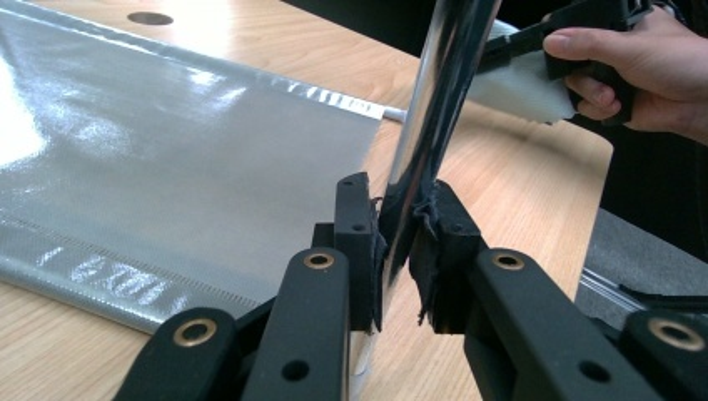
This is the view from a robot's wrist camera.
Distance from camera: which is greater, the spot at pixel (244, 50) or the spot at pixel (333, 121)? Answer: the spot at pixel (244, 50)
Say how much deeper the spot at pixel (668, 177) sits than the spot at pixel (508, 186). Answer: 77.4 centimeters
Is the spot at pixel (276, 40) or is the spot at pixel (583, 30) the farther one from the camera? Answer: the spot at pixel (276, 40)
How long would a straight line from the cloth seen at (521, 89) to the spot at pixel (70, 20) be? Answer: 45.6 centimeters
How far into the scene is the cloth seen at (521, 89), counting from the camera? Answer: 33.1 centimeters
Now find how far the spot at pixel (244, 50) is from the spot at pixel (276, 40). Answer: 6.3 centimeters
